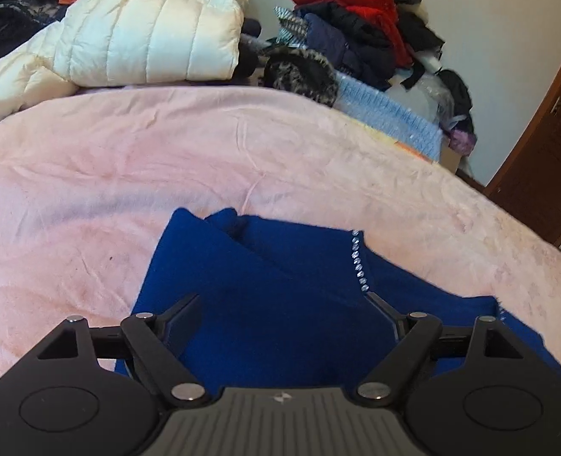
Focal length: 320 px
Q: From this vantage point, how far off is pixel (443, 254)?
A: 33.4 centimetres
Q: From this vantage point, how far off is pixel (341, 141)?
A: 43.5 centimetres
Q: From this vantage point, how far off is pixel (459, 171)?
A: 183.1 centimetres
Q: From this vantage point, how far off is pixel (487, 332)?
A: 8.1 centimetres
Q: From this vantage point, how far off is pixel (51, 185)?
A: 22.1 centimetres
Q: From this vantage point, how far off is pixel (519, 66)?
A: 138.7 centimetres
